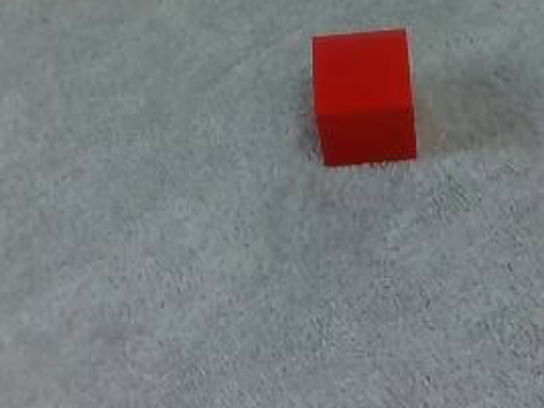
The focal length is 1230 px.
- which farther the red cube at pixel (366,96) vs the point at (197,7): point at (197,7)
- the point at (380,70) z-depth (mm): 468
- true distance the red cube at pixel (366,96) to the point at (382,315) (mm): 82
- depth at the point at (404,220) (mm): 477
